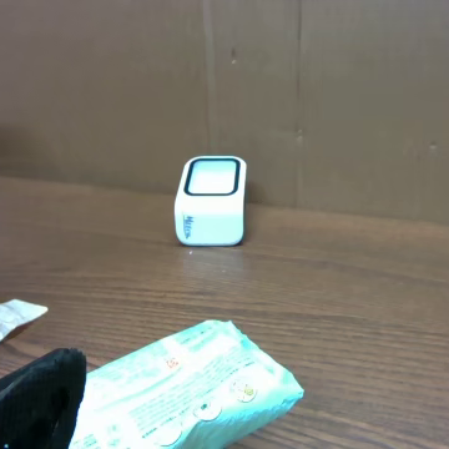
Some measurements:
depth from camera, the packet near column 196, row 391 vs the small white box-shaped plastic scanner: closer
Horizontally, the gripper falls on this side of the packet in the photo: right
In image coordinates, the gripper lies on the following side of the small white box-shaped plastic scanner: right.
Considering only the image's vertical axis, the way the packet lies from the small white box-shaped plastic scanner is down.
